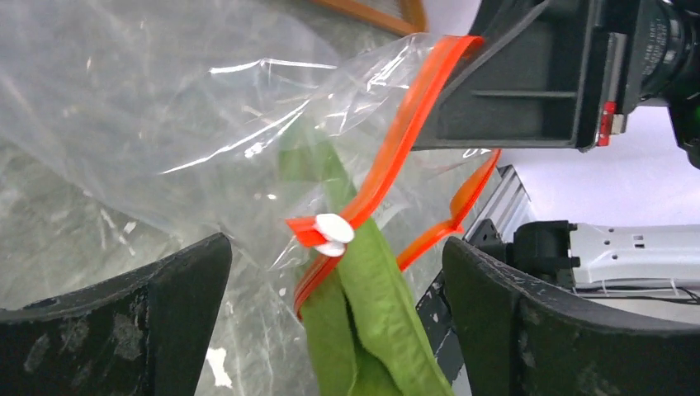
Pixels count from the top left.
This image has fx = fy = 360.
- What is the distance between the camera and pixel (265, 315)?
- 323 millimeters.
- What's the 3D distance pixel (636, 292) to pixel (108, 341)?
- 857 millimeters.
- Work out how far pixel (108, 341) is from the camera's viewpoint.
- 76 millimeters.
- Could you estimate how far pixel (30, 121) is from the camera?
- 246 millimeters.
